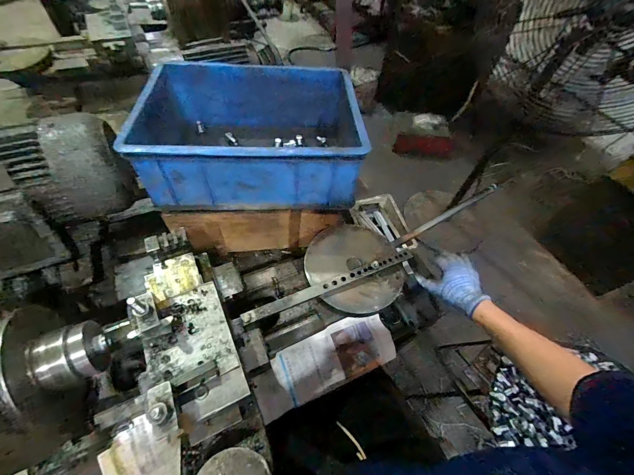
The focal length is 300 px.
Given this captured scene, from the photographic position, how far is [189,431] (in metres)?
0.390

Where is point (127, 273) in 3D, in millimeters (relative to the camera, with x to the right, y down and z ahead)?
(-452, 85, 705)

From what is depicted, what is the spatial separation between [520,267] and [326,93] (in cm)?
138.5

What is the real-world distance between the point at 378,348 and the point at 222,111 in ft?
2.061

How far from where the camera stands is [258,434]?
0.407m

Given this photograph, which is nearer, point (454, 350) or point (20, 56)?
point (454, 350)

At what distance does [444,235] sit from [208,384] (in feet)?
5.546

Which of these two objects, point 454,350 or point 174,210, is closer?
point 174,210

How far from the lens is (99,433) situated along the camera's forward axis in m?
0.414

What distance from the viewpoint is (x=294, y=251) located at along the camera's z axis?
2.395 ft

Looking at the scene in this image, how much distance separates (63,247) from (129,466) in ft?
1.271

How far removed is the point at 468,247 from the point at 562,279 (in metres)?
0.435

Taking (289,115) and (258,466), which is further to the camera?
(289,115)

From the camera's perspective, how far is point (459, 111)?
213.7 cm

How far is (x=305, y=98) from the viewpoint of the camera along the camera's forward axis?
691 mm

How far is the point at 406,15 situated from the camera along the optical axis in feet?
6.615

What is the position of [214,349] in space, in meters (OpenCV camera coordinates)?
(-0.142, 0.155, 0.410)

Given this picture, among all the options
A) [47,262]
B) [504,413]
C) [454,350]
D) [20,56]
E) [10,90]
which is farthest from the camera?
[10,90]

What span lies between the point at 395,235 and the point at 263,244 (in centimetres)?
32.7

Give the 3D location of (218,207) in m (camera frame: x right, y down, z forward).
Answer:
(-0.190, -0.057, 0.573)

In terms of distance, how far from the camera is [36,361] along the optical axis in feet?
1.108

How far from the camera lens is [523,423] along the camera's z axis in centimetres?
57.5

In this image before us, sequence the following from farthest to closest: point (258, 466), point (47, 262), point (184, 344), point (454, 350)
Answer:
1. point (454, 350)
2. point (47, 262)
3. point (184, 344)
4. point (258, 466)
